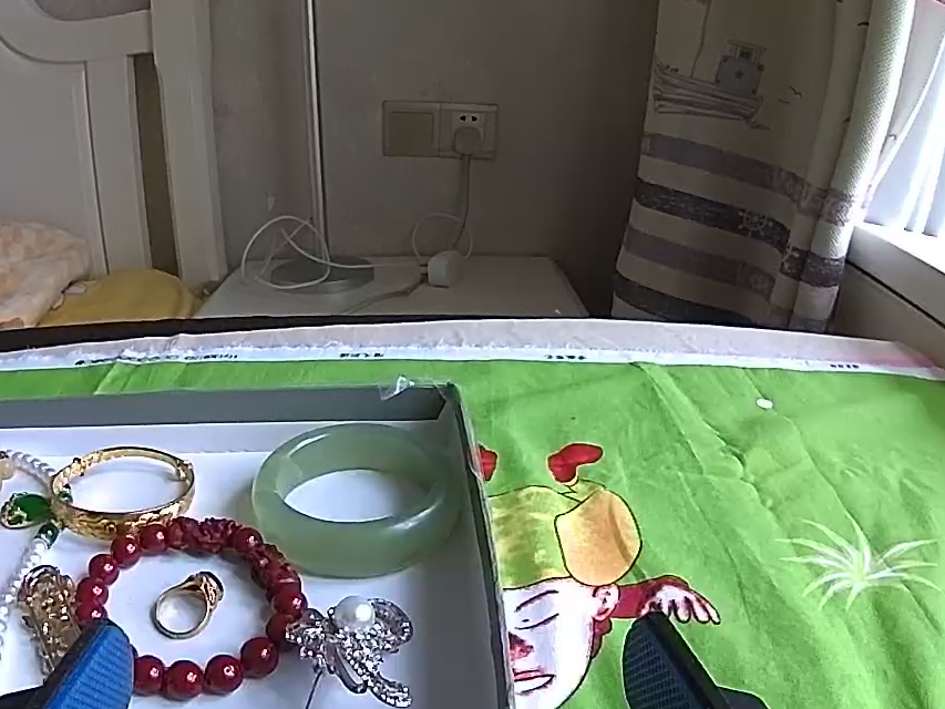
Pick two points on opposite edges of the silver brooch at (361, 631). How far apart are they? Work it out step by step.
Actual size ~ 2.6 cm
Endpoints: (343, 683), (374, 598)
Size in the image = sqrt((374 - 343)**2 + (683 - 598)**2) = 90 px
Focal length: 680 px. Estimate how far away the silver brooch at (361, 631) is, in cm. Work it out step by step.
Distance = focal length * actual size / size in the image = 680 * 2.6 / 90 = 19.6 cm
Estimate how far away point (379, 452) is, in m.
0.283
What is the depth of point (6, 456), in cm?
29.2
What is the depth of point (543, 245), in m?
1.046
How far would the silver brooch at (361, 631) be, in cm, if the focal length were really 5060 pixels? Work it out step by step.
Distance = focal length * actual size / size in the image = 5060 * 2.6 / 90 = 146.2 cm
